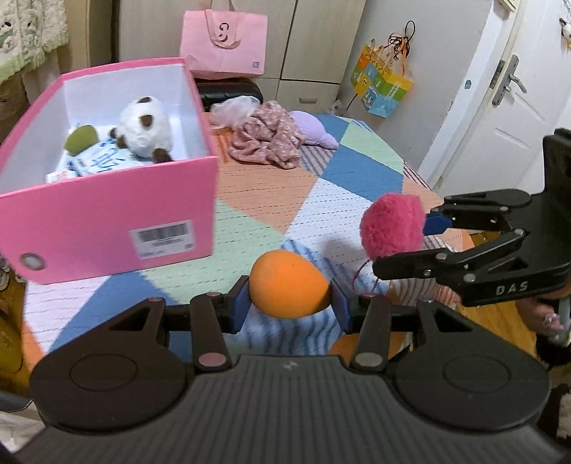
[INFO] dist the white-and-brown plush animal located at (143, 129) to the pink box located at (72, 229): 0.170 m
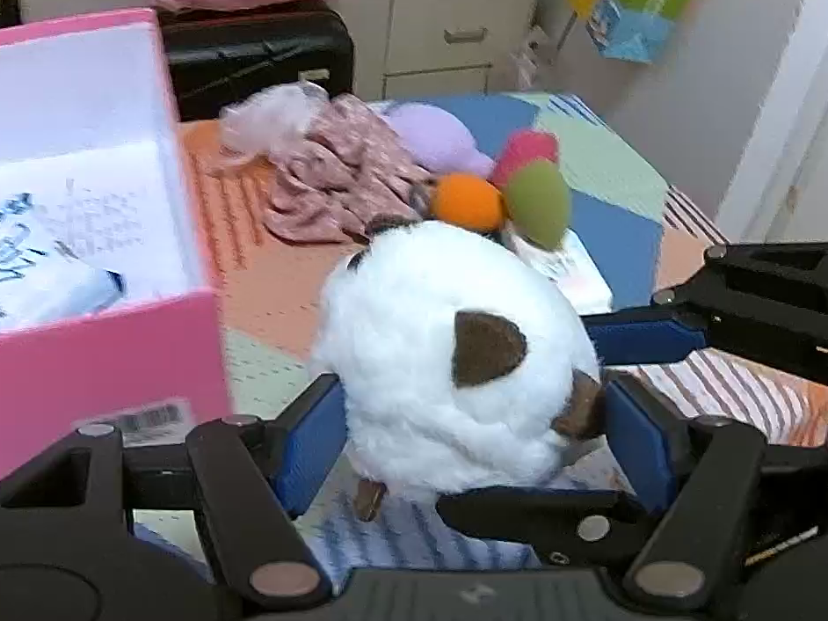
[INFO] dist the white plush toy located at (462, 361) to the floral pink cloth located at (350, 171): 0.294 m
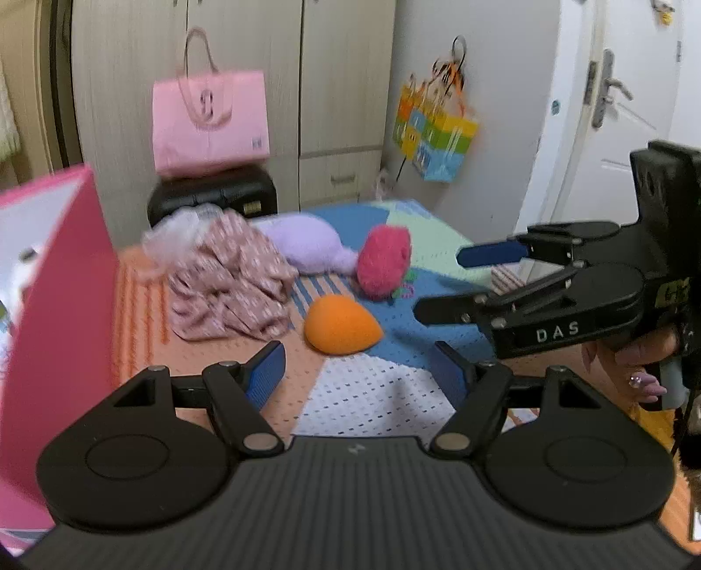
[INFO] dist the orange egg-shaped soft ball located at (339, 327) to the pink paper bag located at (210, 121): 0.763 m
